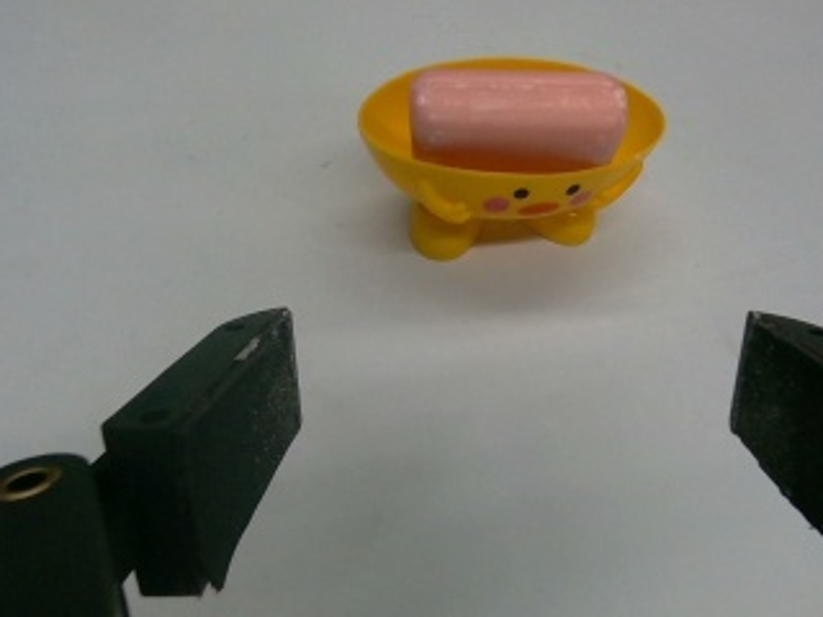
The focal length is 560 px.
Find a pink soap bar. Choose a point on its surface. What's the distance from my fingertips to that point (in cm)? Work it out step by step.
Where the fingertips would meet: pixel (510, 345), depth ≈ 11.4 cm
Pink soap bar: pixel (497, 119), depth ≈ 19.1 cm
Ahead = object depth − fingertip depth = 19.1 − 11.4 = 7.7 cm
Right of the fingertips ≈ 0.2 cm
Down from the fingertips ≈ -7.2 cm
Distance = √(ahead² + right² + down²) = √(7.7² + 0.2² + (-7.2)²) = 10.5 cm
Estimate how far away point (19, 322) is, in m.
0.204
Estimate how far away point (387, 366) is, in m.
0.213
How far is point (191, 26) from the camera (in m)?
0.327
